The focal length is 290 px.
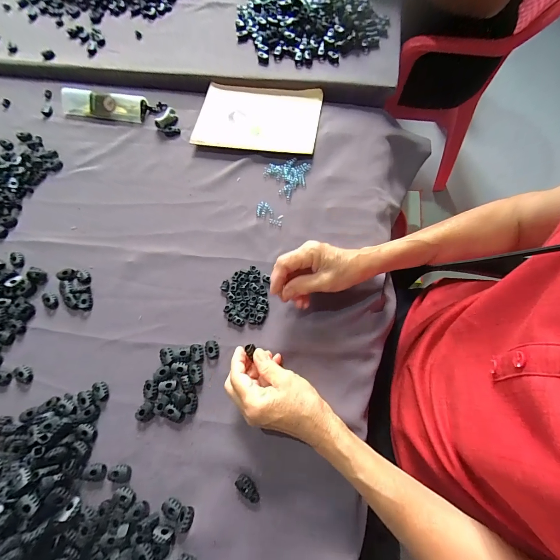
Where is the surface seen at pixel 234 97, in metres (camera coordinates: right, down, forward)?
(-0.079, -0.332, 0.530)

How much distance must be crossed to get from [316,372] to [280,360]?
0.151ft

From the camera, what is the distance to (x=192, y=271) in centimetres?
43.6

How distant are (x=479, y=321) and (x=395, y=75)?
0.455 metres

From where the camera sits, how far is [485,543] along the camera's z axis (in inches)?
9.36

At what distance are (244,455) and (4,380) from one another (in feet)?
1.070

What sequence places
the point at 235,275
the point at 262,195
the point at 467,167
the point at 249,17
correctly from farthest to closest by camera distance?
1. the point at 467,167
2. the point at 249,17
3. the point at 262,195
4. the point at 235,275

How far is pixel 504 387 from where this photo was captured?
0.232 m

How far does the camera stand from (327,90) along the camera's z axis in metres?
0.507

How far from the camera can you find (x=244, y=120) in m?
0.517

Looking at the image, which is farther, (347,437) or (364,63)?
(364,63)

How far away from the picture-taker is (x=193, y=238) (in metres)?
0.452

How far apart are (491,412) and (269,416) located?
0.198m

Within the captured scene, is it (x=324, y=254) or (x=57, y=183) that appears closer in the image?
(x=324, y=254)

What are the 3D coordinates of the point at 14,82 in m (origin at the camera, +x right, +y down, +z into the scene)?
(-0.539, -0.408, 0.635)

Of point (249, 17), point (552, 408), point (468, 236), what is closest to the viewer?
point (552, 408)

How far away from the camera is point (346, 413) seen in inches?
13.38

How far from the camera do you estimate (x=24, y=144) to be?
0.552 m

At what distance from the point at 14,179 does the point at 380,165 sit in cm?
60.1

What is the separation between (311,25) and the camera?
0.535 meters

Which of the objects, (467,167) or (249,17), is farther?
(467,167)

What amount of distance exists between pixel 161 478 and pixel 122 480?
4.3cm

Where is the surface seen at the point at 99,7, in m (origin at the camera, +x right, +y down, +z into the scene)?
(-0.390, -0.598, 0.656)
